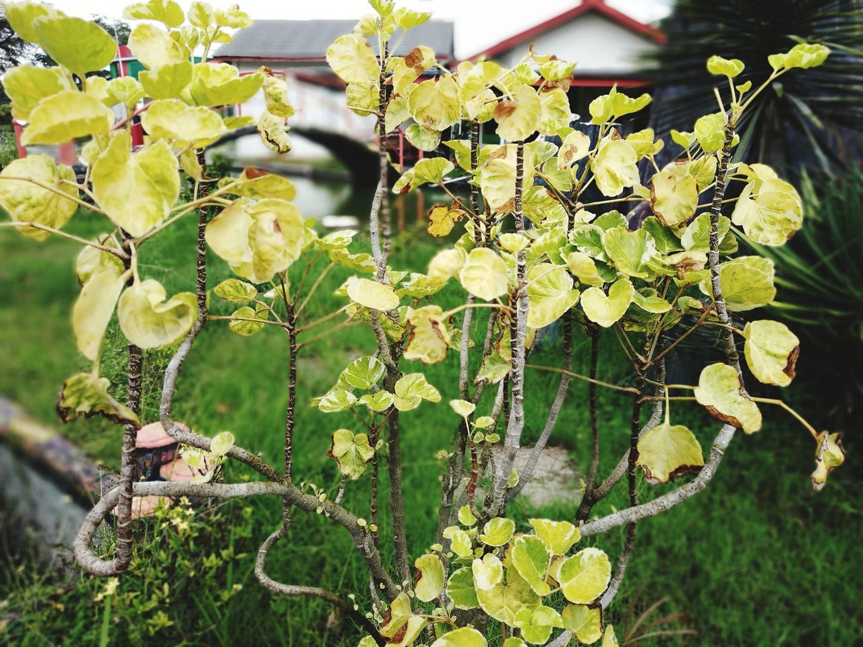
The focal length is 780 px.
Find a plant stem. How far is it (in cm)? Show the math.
Pixel: (517, 354)
Opposite edges: (499, 514), (522, 141)
Span in pixels = sqrt((522 - 499)**2 + (514 - 141)**2) = 374 px
Real span ~ 42.5 cm
Depth = focal length * real span / span in pixels = 780 * 42.5 / 374 = 88.6 cm
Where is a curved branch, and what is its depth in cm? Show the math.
Pixel: (233, 493)
Opposite edges: (93, 507), (367, 532)
Span in pixels = sqrt((367 - 93)**2 + (532 - 507)**2) = 275 px
Real span ~ 32.8 cm
Depth = focal length * real span / span in pixels = 780 * 32.8 / 275 = 93.0 cm
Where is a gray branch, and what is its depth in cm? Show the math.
Pixel: (667, 497)
Opposite edges: (582, 535), (736, 430)
Span in pixels = sqrt((736 - 582)**2 + (535 - 430)**2) = 186 px
Real span ~ 23.8 cm
Depth = focal length * real span / span in pixels = 780 * 23.8 / 186 = 99.8 cm
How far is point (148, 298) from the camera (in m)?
0.743
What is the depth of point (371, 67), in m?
0.941
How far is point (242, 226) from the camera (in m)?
0.762
